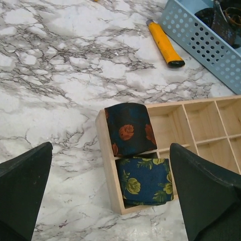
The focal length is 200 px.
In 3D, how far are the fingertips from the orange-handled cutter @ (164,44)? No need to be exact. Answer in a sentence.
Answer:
The gap between the jaw tips and the orange-handled cutter @ (164,44) is about 37 cm.
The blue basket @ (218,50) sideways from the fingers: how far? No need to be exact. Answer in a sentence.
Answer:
Compared with the fingertips, the blue basket @ (218,50) sits off to the side by 22 cm right.
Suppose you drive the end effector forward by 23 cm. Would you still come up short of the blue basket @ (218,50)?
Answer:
Yes.
